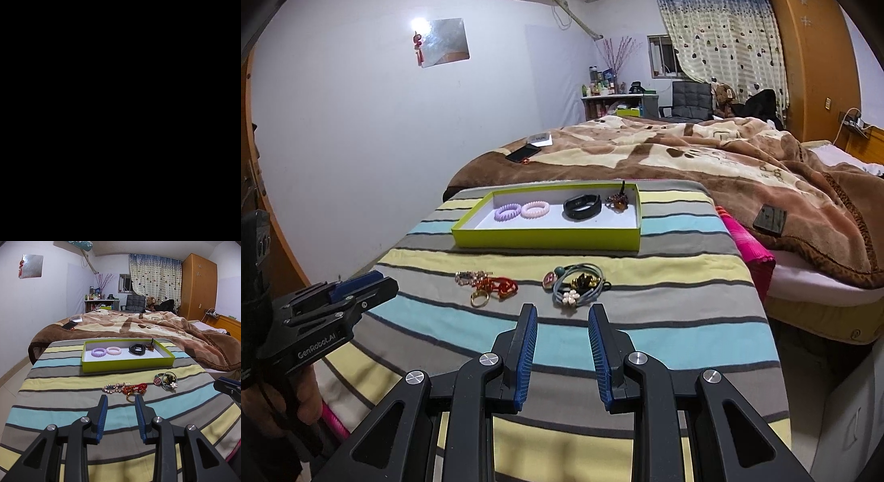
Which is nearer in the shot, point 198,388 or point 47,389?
point 47,389

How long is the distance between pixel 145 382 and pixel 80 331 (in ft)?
2.312

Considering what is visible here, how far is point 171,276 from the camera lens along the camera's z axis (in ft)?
6.312

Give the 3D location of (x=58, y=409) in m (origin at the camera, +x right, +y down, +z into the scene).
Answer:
(-0.121, 0.091, 0.182)

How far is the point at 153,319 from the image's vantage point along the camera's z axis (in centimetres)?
134.3

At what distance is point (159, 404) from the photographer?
212 mm

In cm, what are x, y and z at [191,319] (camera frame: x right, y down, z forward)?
(126.6, -77.5, 167.7)

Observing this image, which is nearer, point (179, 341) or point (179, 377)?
point (179, 377)

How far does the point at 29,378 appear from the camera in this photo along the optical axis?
24.2 cm

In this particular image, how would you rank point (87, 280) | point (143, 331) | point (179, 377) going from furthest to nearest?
point (87, 280) > point (143, 331) > point (179, 377)

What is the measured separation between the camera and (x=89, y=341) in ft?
1.312

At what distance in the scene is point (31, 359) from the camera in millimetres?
779

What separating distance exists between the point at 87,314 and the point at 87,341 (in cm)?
98.2

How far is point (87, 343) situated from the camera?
0.399 meters

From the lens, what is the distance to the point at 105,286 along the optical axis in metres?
2.444

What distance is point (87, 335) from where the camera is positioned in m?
0.711

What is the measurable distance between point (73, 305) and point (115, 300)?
96.9 cm

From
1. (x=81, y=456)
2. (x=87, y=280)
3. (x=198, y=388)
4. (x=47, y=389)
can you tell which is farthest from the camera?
(x=87, y=280)

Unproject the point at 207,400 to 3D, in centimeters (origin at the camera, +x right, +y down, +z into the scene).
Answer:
(21.8, 9.4, 21.3)

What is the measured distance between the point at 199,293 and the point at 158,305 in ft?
3.392

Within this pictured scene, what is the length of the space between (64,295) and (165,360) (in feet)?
6.903

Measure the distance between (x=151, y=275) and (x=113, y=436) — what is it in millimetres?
2971

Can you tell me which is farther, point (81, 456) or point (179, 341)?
point (179, 341)
